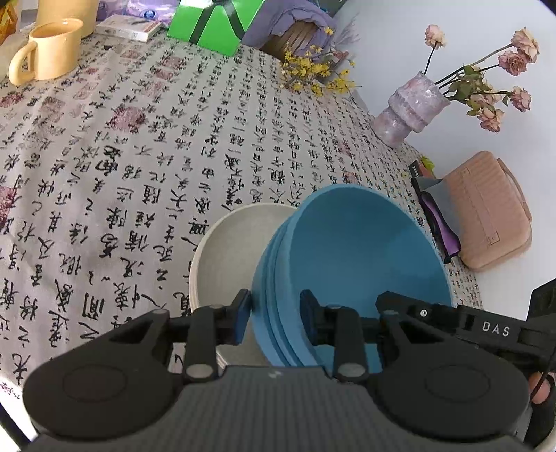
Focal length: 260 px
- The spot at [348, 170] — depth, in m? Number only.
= 0.475
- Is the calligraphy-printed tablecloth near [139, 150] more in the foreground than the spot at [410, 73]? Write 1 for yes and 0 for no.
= 1
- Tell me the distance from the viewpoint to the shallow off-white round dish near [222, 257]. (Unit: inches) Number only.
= 9.4
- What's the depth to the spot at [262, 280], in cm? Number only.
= 13.1
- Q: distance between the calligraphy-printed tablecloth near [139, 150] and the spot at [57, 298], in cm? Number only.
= 18.8
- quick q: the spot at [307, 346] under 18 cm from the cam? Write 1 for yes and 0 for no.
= 1
